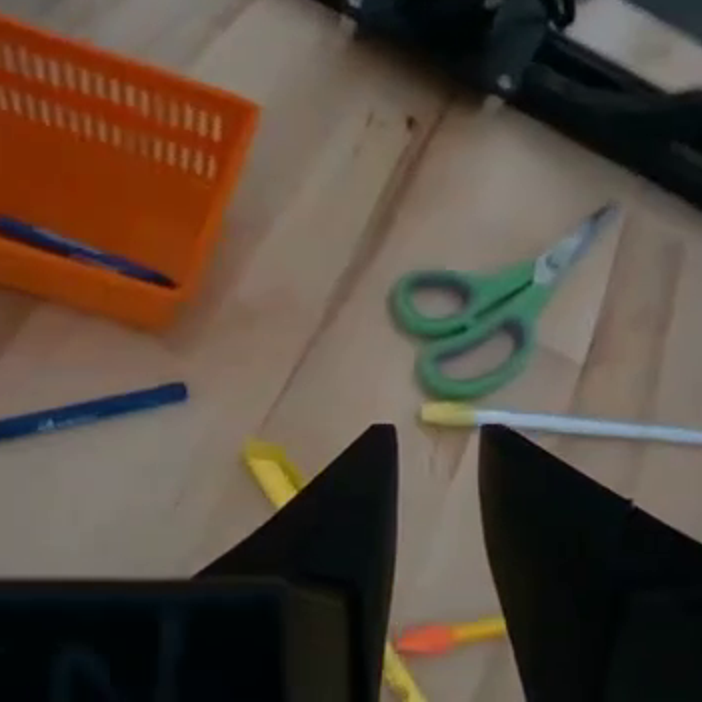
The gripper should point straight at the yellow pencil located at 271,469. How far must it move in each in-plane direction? 60mm left and 89mm down to line up with the yellow pencil located at 271,469.
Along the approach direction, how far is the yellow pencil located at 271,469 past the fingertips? Around 148mm forward.
